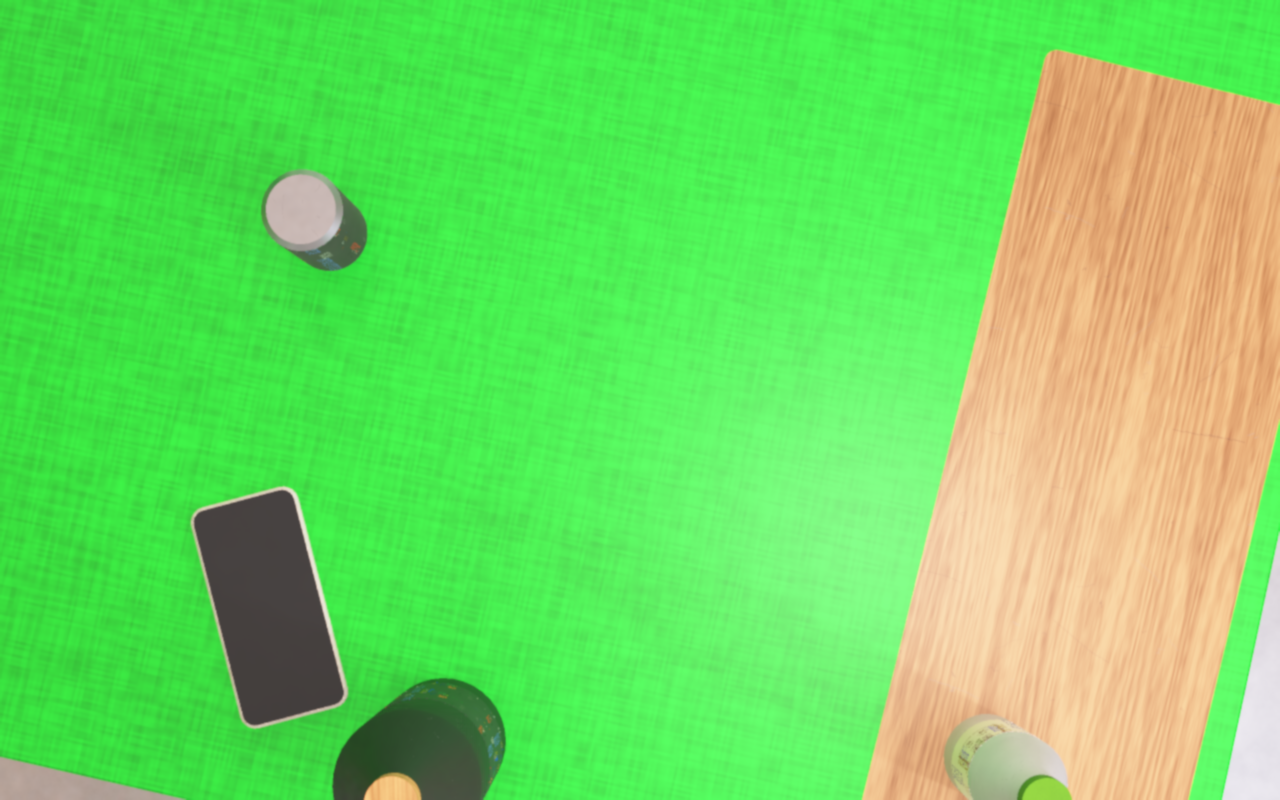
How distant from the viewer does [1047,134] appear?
1544 mm

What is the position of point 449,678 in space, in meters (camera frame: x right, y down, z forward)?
(-0.133, 0.194, 1.528)

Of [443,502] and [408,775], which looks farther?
[443,502]

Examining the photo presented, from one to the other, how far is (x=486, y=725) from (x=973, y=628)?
1.160 ft

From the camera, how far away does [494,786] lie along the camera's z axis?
152.6cm

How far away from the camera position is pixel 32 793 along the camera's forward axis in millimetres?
2425

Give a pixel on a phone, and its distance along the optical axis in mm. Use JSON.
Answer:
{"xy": [269, 607], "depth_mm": 1523}

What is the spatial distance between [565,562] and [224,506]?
0.24m

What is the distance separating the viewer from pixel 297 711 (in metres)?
1.52

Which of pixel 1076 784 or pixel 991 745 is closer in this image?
pixel 991 745

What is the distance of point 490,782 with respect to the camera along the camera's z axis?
139.7 centimetres

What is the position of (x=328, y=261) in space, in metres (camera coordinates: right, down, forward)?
(-0.211, -0.094, 1.483)

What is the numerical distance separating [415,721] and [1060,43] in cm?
66.8

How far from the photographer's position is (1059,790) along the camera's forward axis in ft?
4.25

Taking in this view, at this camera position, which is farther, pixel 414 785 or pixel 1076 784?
pixel 1076 784

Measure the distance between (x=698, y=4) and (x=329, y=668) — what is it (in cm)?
53.3

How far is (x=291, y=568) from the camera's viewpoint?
1525mm

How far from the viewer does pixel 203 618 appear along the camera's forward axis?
1.53m
